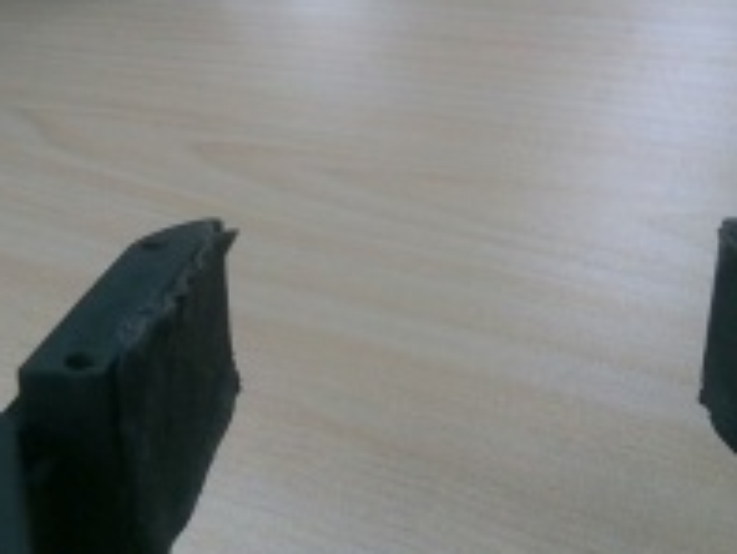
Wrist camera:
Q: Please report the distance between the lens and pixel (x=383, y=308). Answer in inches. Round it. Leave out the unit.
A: 8
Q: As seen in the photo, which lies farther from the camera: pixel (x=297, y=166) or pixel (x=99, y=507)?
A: pixel (x=297, y=166)
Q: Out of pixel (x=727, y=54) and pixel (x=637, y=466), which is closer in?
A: pixel (x=637, y=466)
